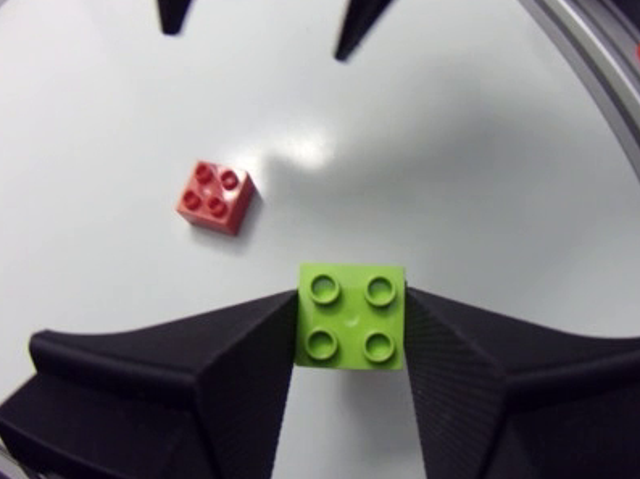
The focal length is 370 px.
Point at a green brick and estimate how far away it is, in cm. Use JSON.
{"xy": [352, 313], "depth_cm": 10.8}
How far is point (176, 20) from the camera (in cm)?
12.6
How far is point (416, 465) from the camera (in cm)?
13.8
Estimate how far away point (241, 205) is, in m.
0.187
